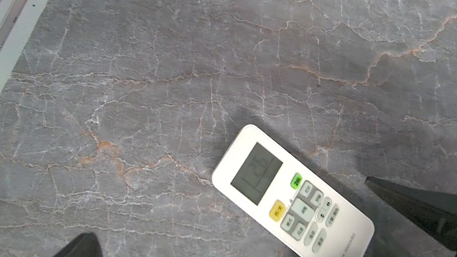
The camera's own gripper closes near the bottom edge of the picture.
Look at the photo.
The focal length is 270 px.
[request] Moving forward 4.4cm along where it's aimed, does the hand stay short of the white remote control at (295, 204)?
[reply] yep
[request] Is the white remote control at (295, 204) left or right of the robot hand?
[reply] With the gripper as reference, the white remote control at (295, 204) sits to the right.
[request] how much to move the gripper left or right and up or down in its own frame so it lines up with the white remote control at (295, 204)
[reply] To center the white remote control at (295, 204) on the tool axis, the gripper moves 5.2cm right and 7.8cm down.
